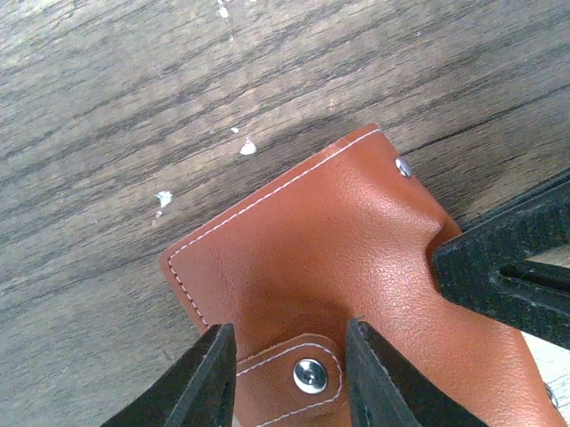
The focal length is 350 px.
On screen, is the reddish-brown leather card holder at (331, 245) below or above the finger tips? above
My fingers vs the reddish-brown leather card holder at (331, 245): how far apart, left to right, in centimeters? right 1.1 cm
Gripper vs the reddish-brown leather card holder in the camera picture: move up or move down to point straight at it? up
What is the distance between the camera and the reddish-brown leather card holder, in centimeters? 9.7 cm
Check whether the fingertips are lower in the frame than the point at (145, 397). no
